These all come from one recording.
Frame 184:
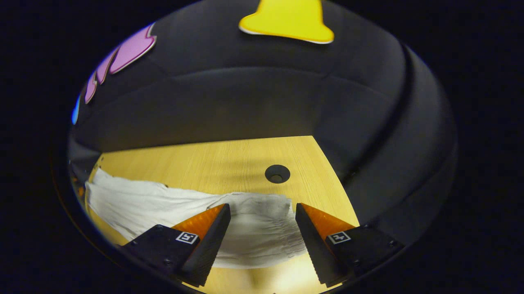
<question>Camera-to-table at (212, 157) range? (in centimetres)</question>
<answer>34.6 cm.</answer>
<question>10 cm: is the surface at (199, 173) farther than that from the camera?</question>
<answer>Yes.</answer>
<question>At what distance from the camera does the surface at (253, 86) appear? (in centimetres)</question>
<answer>23.9 cm.</answer>
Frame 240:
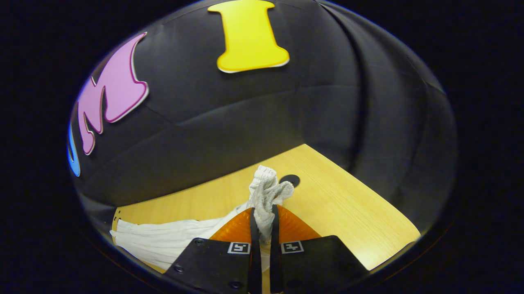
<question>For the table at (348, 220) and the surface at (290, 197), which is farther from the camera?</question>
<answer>The surface at (290, 197).</answer>
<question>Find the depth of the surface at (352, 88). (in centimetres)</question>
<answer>31.5 cm.</answer>
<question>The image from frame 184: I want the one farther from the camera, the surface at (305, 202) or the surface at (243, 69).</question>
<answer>The surface at (305, 202).</answer>
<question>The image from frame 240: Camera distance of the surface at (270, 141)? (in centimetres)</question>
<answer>40.4 cm.</answer>
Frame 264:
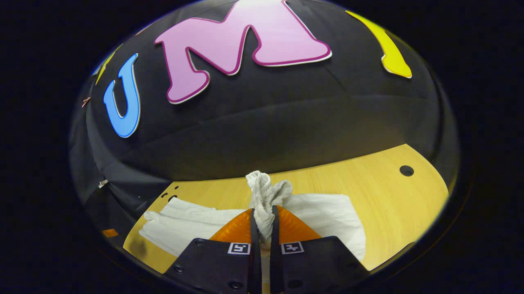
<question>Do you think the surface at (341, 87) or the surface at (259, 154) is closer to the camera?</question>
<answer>The surface at (341, 87).</answer>
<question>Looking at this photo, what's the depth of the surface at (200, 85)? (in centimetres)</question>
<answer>22.3 cm.</answer>
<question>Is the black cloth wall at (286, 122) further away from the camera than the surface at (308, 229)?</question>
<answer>Yes.</answer>
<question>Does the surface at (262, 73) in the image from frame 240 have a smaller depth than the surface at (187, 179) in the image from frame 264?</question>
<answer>Yes.</answer>
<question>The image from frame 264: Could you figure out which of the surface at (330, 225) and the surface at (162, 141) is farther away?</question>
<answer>The surface at (162, 141).</answer>
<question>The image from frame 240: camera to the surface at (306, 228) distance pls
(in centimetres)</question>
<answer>8.3 cm.</answer>
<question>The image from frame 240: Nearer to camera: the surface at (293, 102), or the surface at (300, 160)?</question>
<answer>The surface at (293, 102).</answer>
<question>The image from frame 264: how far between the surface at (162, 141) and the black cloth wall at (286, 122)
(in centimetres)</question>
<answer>38.8 cm.</answer>
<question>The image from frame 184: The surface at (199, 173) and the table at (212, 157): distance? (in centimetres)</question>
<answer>6.7 cm.</answer>
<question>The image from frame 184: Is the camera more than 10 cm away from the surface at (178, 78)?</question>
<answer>Yes.</answer>
